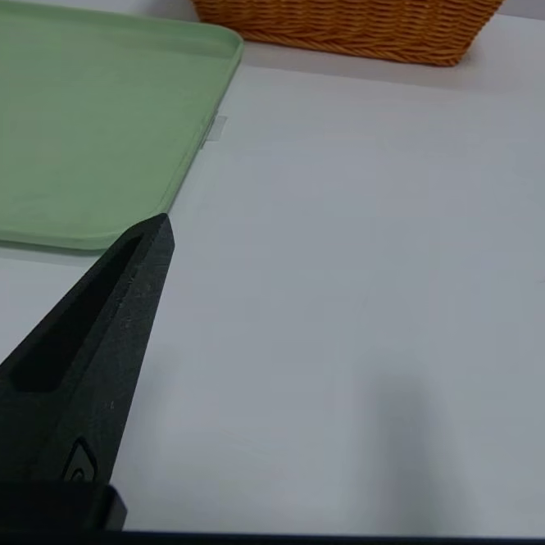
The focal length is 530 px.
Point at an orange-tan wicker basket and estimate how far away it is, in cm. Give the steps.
Location: (391, 6)
Endpoints: (197, 10), (496, 10)
Span in the image = 496 - 197 = 299 px
Real span: about 24.3 cm
Distance = focal length * real span / span in the image = 530 * 24.3 / 299 = 43.1 cm
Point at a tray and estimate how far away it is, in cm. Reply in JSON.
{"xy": [5, 117], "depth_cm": 32.8}
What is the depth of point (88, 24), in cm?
43.9
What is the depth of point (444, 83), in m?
0.43
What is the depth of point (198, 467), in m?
0.19
